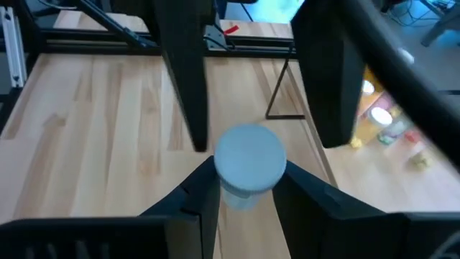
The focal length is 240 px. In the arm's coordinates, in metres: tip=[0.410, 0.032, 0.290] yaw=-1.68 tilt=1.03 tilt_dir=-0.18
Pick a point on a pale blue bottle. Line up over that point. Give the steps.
Pale blue bottle: at (247, 160)
Going straight down, the gripper lands at: (251, 167)
Error right in the picture ≈ -0.007 m
Error up in the picture ≈ -0.010 m, after correcting for the viewing angle (in raw pixels, the point is above the landing spot)
Picture right, in the arm's axes = (cos(yaw), sin(yaw)) = (cos(-1.68), sin(-1.68)) = (-0.109, -0.994)
Picture up, in the arm's axes = (-sin(yaw), cos(yaw)) = (0.994, -0.109)
Move = error right × picture right + error up × picture up = -0.007 × (-0.109, -0.994) + (-0.010) × (0.994, -0.109) = (-0.009, 0.008) m
Target = tip + move = (0.410, 0.032) + (-0.009, 0.008) = (0.401, 0.040) m
Length of the move = √((-0.009)² + 0.008²) = 0.012 m
Lined up to begin with (within 0.02 m)? 0.012 < 0.02, so yes
